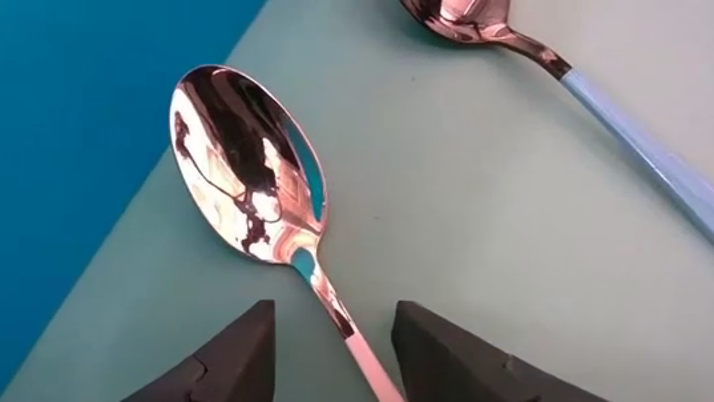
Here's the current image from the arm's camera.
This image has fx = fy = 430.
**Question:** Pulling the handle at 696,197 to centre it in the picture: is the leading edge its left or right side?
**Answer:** left

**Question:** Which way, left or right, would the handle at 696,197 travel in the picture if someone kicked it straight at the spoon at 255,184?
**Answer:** left

